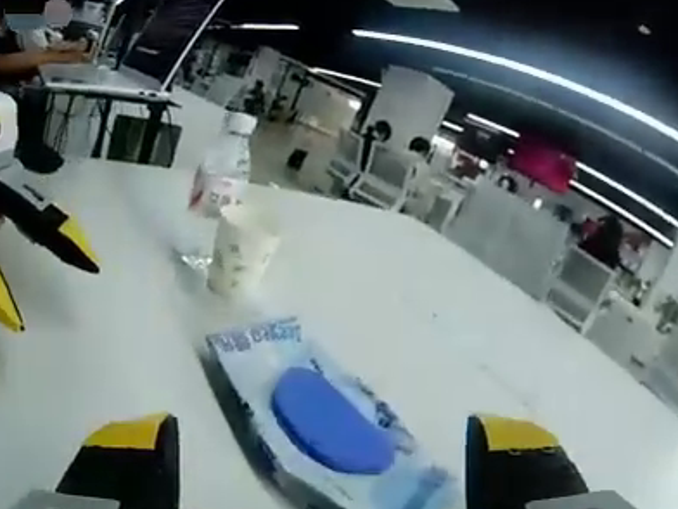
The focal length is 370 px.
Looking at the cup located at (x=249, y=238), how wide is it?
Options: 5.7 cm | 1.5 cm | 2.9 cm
5.7 cm

